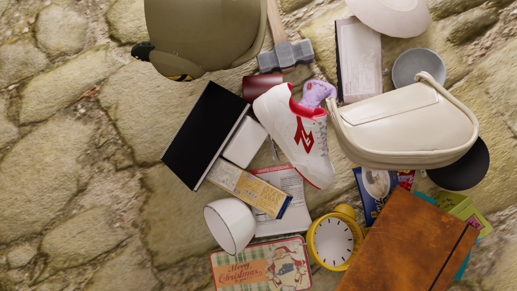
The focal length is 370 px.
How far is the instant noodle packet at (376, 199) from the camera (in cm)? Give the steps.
Opposite edges: (367, 168), (367, 226)
True size ≈ 11.7 cm
Size in the image = 226 - 168 = 58 px
Distance = focal length * true size / size in the image = 370 * 11.7 / 58 = 74.6 cm
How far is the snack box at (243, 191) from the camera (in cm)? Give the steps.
Opposite edges: (211, 167), (285, 209)
True size ≈ 17.6 cm
Size in the image = sqrt((285 - 211)^2 + (209 - 167)^2) = 85 px
Distance = focal length * true size / size in the image = 370 * 17.6 / 85 = 76.6 cm
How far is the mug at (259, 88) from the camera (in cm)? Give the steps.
Opposite edges: (242, 82), (283, 82)
True size ≈ 8.7 cm
Size in the image = 283 - 242 = 41 px
Distance = focal length * true size / size in the image = 370 * 8.7 / 41 = 78.5 cm
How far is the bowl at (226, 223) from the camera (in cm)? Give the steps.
Opposite edges: (211, 202), (240, 252)
True size ≈ 11.7 cm
Size in the image = sqrt((240 - 211)^2 + (252 - 202)^2) = 58 px
Distance = focal length * true size / size in the image = 370 * 11.7 / 58 = 74.6 cm
